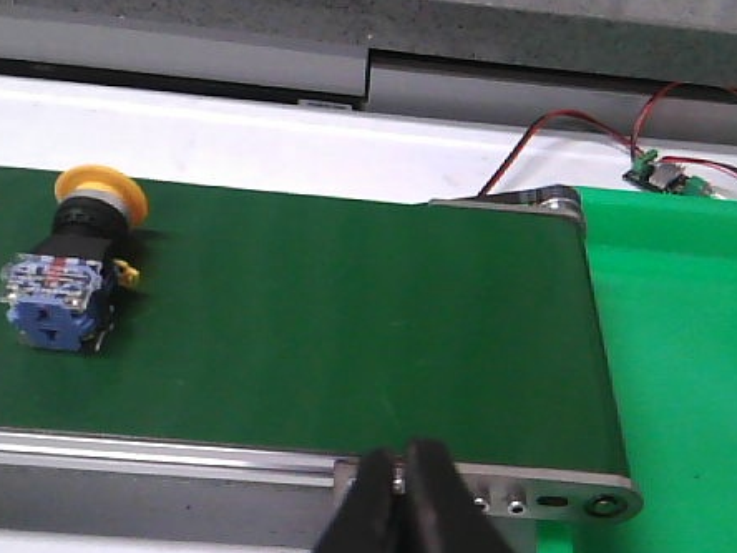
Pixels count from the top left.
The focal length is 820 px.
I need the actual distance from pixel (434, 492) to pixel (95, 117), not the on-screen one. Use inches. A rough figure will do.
20
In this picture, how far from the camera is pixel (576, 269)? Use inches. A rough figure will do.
15
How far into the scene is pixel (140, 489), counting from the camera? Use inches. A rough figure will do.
12
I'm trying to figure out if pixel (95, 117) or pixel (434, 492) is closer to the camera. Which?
pixel (434, 492)
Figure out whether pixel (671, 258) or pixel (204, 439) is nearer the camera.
pixel (204, 439)
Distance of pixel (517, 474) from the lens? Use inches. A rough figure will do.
12
